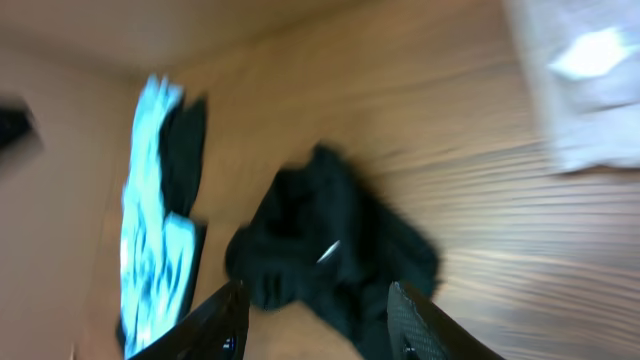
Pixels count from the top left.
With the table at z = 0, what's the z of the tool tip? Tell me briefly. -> The tips are 313 mm up.
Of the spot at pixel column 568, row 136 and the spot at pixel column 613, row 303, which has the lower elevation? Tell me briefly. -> The spot at pixel column 613, row 303 is lower.
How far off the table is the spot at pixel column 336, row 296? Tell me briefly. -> Its height is 45 mm.
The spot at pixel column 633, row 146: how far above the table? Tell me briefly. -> It's 50 mm up.
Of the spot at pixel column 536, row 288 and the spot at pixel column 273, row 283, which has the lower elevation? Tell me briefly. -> It's the spot at pixel column 536, row 288.
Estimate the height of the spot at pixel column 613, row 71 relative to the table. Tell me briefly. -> Its height is 70 mm.
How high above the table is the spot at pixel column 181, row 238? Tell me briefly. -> Its height is 16 mm.
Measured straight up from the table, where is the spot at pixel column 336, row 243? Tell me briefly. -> Its height is 64 mm.
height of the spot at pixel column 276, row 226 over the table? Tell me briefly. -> It's 52 mm up.
